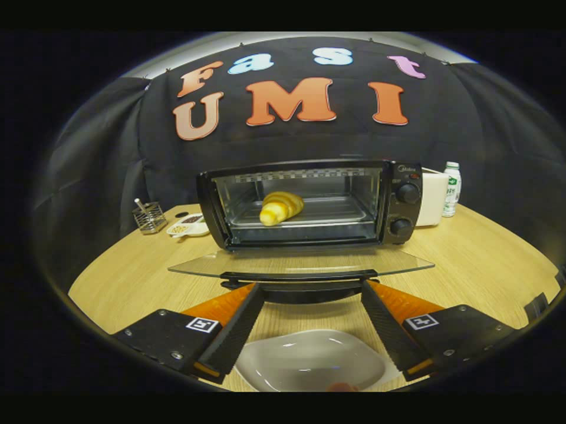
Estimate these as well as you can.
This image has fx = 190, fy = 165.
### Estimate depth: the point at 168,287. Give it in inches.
11.0 inches

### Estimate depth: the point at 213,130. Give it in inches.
31.0 inches

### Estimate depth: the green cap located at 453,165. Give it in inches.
13.8 inches

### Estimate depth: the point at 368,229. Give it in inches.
12.0 inches

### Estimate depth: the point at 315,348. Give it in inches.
5.9 inches

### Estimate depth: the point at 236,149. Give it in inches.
32.0 inches

